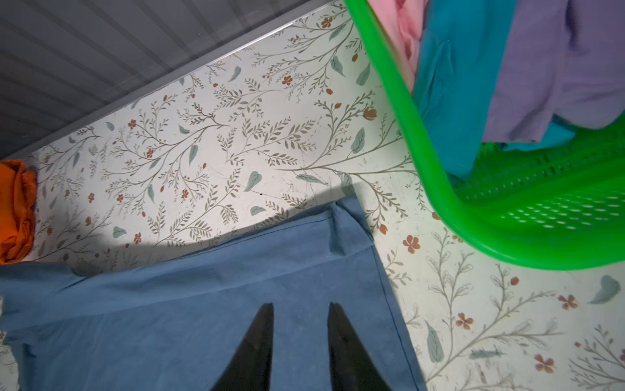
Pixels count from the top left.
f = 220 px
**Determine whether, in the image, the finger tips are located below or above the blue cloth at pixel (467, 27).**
Below

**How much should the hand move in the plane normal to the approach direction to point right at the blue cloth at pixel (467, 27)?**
Right 13.7 centimeters, then up 11.8 centimeters

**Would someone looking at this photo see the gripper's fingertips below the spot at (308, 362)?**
No

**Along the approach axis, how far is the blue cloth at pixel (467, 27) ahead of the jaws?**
Approx. 15.0 centimeters

